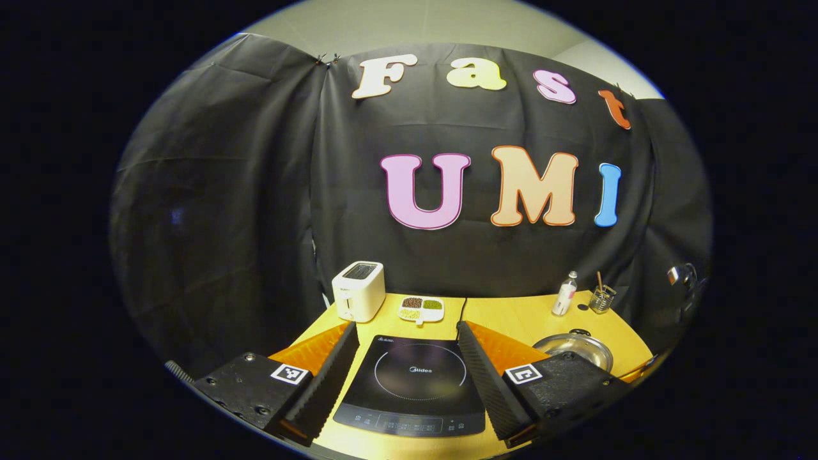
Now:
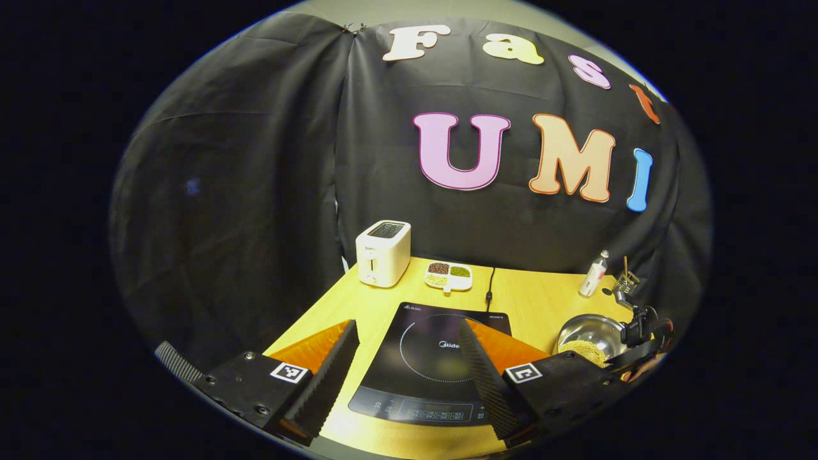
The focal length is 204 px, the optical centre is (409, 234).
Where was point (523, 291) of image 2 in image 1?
[495, 317]
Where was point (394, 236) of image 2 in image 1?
[367, 277]
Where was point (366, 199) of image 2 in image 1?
[341, 240]
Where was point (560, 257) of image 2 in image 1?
[531, 280]
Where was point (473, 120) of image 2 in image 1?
[435, 160]
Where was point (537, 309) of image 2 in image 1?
[508, 333]
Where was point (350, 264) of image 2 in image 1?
[330, 301]
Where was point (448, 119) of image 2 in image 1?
[412, 160]
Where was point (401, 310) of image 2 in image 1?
[376, 342]
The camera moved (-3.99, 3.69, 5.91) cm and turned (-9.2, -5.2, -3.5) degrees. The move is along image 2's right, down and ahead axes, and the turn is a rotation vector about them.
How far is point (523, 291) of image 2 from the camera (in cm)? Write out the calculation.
Match in image 1: (495, 317)
Lens distortion: too large to triangulate
Depth by eye ≈ 58.7 cm
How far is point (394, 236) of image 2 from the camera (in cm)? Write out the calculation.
Match in image 1: (367, 277)
Lens distortion: too large to triangulate
Depth by eye ≈ 59.7 cm
